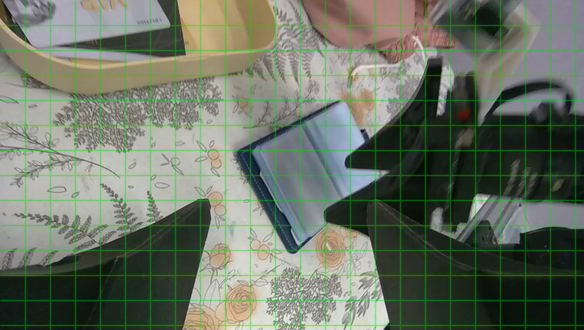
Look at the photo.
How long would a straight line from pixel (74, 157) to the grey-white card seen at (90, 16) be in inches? approx. 3.5 in
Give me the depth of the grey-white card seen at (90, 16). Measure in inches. approx. 7.3 in
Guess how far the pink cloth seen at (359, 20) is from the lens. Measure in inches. approx. 13.7 in
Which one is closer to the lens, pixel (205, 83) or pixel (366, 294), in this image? pixel (205, 83)
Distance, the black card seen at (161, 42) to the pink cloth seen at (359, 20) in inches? approx. 9.3 in
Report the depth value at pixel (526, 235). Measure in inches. approx. 15.3 in
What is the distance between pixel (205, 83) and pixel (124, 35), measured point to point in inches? approx. 2.8 in
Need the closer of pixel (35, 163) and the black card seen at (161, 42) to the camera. pixel (35, 163)
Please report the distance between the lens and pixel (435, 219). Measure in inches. approx. 7.1 in
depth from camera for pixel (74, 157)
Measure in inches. approx. 7.3 in
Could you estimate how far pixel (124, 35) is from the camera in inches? approx. 7.7 in
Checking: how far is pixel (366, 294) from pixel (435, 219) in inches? approx. 6.4 in
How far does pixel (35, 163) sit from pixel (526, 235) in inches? approx. 20.4 in
